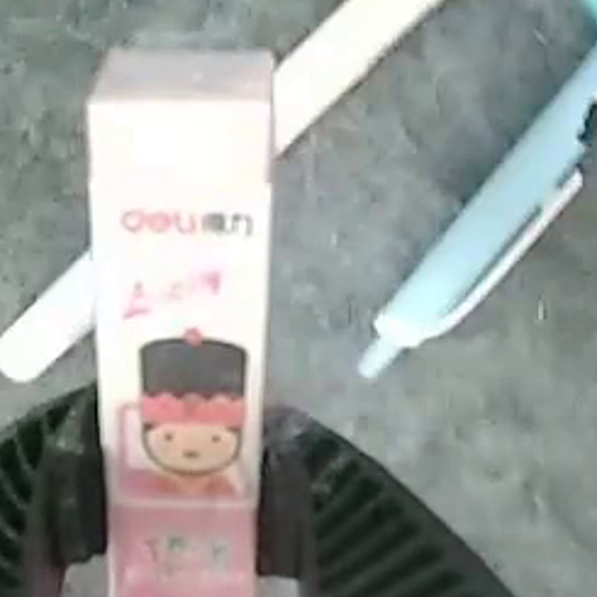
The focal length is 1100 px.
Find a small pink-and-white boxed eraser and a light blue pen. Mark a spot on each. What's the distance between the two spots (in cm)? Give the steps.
Small pink-and-white boxed eraser: at (179, 120), depth ≈ 10.0 cm
Light blue pen: at (537, 181), depth ≈ 22.9 cm
Difference in the image plane ≈ 6.9 cm
Depth difference = 22.9 - 10.0 = 12.9 cm
Straight-line distance = sqrt(difference in the image plane^2 + depth difference^2) = sqrt(6.9^2 + 12.9^2) = 14.6 cm
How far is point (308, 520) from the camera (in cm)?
11.3
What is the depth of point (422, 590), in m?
0.100
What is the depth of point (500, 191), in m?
0.229
